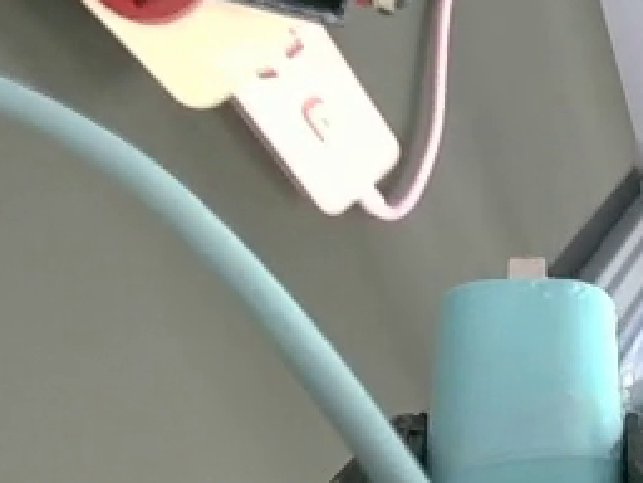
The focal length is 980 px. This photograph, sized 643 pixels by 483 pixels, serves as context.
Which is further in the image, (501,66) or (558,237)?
(558,237)

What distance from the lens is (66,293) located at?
349mm

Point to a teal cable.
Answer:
(134,169)

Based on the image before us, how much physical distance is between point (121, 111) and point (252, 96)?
4.7 cm

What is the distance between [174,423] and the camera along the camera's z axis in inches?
14.84

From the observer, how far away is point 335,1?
31.2 cm

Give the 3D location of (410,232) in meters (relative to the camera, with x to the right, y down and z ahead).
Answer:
(0.045, -0.004, 0.491)

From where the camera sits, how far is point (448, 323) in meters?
0.140

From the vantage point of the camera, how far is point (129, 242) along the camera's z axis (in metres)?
0.368

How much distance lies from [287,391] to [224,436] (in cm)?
3.8

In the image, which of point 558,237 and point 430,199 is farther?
point 558,237

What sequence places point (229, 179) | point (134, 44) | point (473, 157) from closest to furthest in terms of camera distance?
point (134, 44), point (229, 179), point (473, 157)

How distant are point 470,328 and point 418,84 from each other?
1.242ft

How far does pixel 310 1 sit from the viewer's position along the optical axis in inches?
12.30

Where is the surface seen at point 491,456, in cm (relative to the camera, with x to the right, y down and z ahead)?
(2.2, 2.8, 12.5)

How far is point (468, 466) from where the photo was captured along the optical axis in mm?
125

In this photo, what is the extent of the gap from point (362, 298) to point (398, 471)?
0.353m

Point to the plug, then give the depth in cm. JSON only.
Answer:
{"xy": [528, 464], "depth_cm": 12.3}

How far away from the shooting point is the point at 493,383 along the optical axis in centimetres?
13.0
